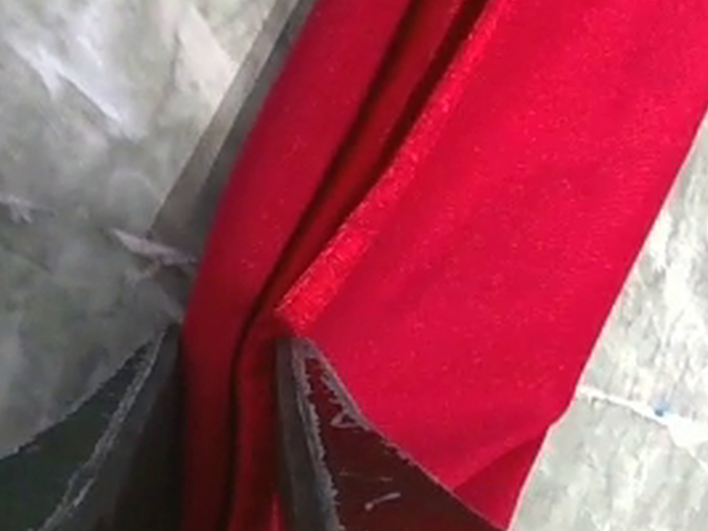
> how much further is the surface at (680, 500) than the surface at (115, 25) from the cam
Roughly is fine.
0.12 metres
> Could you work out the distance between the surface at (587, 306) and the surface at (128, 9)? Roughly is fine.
0.10 metres
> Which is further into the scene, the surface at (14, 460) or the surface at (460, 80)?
the surface at (460, 80)
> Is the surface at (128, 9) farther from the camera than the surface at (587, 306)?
no
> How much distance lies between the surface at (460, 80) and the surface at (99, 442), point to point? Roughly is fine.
0.08 metres
